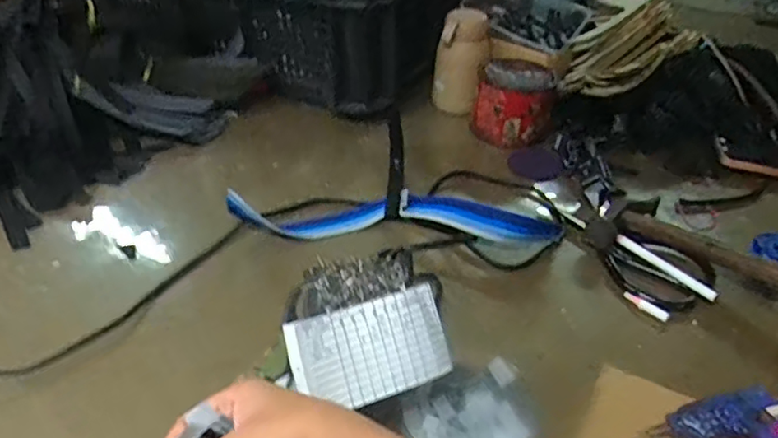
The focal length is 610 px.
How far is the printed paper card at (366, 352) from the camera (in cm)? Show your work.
Opposite edges: (292, 375), (444, 329)
Physical size ≈ 10.1 cm
Size in pixels = √((444 − 292)² + (375 − 329)²) = 159 px
Distance = focal length × physical size ÷ size in pixels = 610 × 10.1 ÷ 159 = 38.7 cm
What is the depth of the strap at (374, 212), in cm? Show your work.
Opposite edges: (238, 218), (553, 222)
Physical size ≈ 32.9 cm
Size in pixels = √((553 − 238)² + (222 − 218)²) = 315 px
Distance = focal length × physical size ÷ size in pixels = 610 × 32.9 ÷ 315 = 63.7 cm
